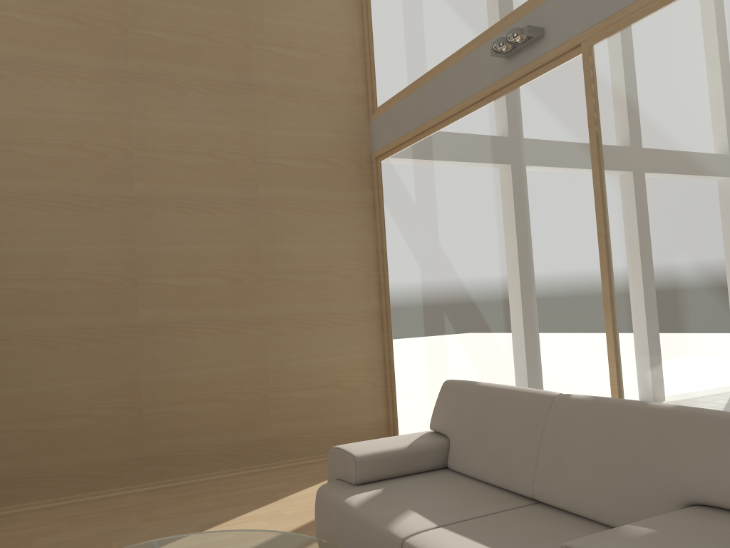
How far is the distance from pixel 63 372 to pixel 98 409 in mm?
368

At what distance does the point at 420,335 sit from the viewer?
5217mm

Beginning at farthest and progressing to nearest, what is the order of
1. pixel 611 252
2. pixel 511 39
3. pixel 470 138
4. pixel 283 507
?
pixel 470 138
pixel 283 507
pixel 511 39
pixel 611 252

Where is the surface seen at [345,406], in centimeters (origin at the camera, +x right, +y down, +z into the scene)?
(-17, 116, 555)

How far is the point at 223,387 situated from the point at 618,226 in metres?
3.26

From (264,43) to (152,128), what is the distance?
128 centimetres

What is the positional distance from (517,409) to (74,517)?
3.12 metres

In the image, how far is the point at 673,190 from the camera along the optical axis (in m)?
3.01

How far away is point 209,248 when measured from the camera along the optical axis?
515 cm

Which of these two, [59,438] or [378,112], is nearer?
[59,438]

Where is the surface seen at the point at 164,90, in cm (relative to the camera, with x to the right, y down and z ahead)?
(-162, -148, 510)

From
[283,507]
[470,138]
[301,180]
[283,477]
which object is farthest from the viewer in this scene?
[301,180]

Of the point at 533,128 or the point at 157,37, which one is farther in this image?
the point at 157,37

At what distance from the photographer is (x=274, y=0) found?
5.58 metres

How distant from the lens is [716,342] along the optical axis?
2.83 metres

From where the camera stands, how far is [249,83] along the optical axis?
17.8 ft

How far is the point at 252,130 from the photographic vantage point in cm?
539

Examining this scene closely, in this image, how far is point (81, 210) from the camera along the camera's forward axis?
15.6 ft

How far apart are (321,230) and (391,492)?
3.13 m

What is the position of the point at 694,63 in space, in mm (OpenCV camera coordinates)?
(1507, -963, 2889)

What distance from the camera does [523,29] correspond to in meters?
3.74

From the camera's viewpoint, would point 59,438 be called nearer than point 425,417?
Yes

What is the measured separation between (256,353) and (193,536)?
8.93 ft
